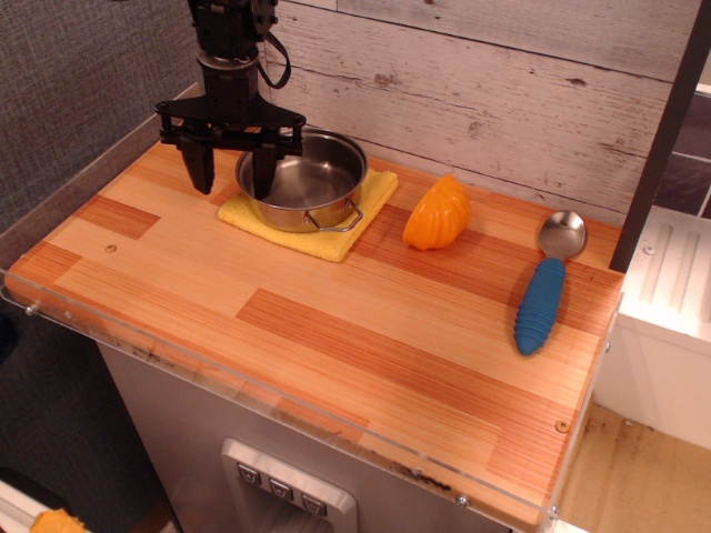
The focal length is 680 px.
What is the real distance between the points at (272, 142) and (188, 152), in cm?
6.0
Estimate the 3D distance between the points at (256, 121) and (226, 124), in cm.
2.0
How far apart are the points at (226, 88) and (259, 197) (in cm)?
9.1
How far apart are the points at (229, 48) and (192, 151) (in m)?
0.09
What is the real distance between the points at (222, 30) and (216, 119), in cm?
6.5
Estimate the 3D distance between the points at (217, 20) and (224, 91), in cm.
4.8
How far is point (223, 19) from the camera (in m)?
0.41
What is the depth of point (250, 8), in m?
0.40
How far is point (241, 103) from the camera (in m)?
0.45
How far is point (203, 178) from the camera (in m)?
0.49
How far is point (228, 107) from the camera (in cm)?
45.0
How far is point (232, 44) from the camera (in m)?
0.42
